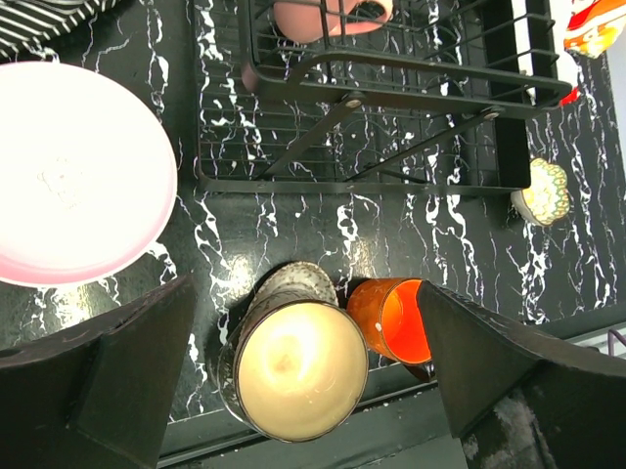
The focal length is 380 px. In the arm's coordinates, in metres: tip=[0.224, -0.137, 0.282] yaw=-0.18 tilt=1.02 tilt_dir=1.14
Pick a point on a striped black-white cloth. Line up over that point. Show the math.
Striped black-white cloth: at (29, 21)
Where the gripper would land: (213, 280)
Gap right in the picture ≈ -0.172 m
Gap up in the picture ≈ 0.225 m
Picture right, in the arm's axes = (cos(yaw), sin(yaw)) = (cos(-0.18), sin(-0.18)) = (0.984, -0.179)
Picture up, in the arm's axes = (-sin(yaw), cos(yaw)) = (0.179, 0.984)
Move = gap right × picture right + gap up × picture up = -0.172 × (0.984, -0.179) + 0.225 × (0.179, 0.984) = (-0.129, 0.252) m
Goal = tip + move = (0.224, -0.137) + (-0.129, 0.252) = (0.095, 0.115) m
Distance to move = √((-0.129)² + 0.252²) = 0.283 m
Already lined up (within 0.02 m)? 0.283 ≥ 0.02, so no
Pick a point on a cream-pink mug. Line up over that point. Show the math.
Cream-pink mug: at (298, 20)
Where the gripper would land: (213, 280)
Gap right in the picture ≈ 0.061 m
Gap up in the picture ≈ 0.261 m
Picture right, in the arm's axes = (cos(yaw), sin(yaw)) = (cos(-0.18), sin(-0.18)) = (0.984, -0.179)
Picture up, in the arm's axes = (-sin(yaw), cos(yaw)) = (0.179, 0.984)
Move = gap right × picture right + gap up × picture up = 0.061 × (0.984, -0.179) + 0.261 × (0.179, 0.984) = (0.107, 0.246) m
Goal = tip + move = (0.224, -0.137) + (0.107, 0.246) = (0.331, 0.109) m
Distance to move = √(0.107² + 0.246²) = 0.268 m
Already lined up (within 0.02 m)? 0.268 ≥ 0.02, so no
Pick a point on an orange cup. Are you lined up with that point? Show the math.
Orange cup: at (403, 332)
Where the gripper would land: (213, 280)
Gap right in the picture ≈ 0.216 m
Gap up in the picture ≈ -0.059 m
Picture right, in the arm's axes = (cos(yaw), sin(yaw)) = (cos(-0.18), sin(-0.18)) = (0.984, -0.179)
Picture up, in the arm's axes = (-sin(yaw), cos(yaw)) = (0.179, 0.984)
Move = gap right × picture right + gap up × picture up = 0.216 × (0.984, -0.179) + (-0.059) × (0.179, 0.984) = (0.202, -0.097) m
Goal = tip + move = (0.224, -0.137) + (0.202, -0.097) = (0.426, -0.234) m
Distance to move = √(0.202² + (-0.097)²) = 0.224 m
Lined up (within 0.02 m)? 0.224 ≥ 0.02, so no
